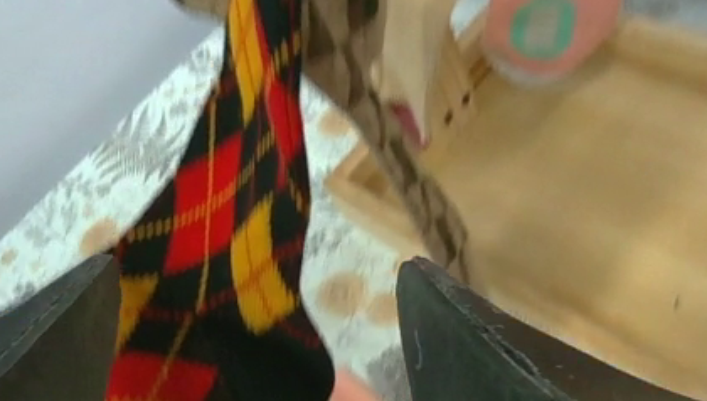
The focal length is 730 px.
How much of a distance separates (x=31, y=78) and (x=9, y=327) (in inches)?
29.32

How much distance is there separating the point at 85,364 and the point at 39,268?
0.66m

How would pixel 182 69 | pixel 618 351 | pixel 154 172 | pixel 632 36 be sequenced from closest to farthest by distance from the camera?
pixel 618 351, pixel 632 36, pixel 154 172, pixel 182 69

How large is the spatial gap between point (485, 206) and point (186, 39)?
1.559ft

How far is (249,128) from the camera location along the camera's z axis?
22.7 cm

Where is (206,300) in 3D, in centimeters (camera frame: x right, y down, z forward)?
(-4.9, 3.3, 23.8)

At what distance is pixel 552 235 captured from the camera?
1.747 ft

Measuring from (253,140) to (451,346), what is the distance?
130 mm

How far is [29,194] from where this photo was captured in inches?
32.25

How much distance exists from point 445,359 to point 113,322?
0.216ft

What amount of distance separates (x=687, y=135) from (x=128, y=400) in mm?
454

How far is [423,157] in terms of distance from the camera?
2.008 ft

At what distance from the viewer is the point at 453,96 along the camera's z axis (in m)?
0.59

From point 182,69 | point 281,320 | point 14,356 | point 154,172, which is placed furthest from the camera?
point 182,69

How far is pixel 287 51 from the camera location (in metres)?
0.17

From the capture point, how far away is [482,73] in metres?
0.63

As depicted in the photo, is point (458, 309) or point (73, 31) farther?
point (73, 31)

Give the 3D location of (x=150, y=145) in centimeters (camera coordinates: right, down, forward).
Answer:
(-21.7, -5.8, 75.5)

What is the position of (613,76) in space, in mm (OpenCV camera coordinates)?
(199, -96, 589)

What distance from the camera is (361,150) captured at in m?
0.57

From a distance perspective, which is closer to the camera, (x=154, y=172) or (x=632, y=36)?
(x=632, y=36)

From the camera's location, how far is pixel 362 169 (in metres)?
0.57

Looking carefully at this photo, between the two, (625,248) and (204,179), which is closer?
(204,179)
